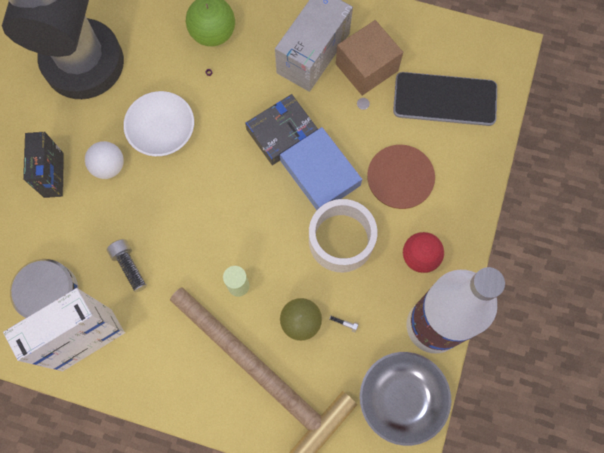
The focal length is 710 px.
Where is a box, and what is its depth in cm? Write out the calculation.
Position in the image: (280, 127)
Edges: (257, 145), (304, 111)
Apparent size = sqrt((304 - 257)^2 + (145 - 111)^2) = 58 px
Actual size: about 8.6 cm
Distance from the camera = focal length * actual size / apparent size = 710 * 8.6 / 58 = 105.3 cm
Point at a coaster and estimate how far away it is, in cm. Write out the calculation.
Position in the image: (401, 177)
Edges: (370, 161), (430, 191)
Apparent size = sqrt((430 - 370)^2 + (191 - 161)^2) = 67 px
Actual size: about 9.8 cm
Distance from the camera = focal length * actual size / apparent size = 710 * 9.8 / 67 = 103.9 cm
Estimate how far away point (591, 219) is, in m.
1.952
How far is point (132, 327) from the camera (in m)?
0.975
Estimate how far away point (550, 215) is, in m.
1.955
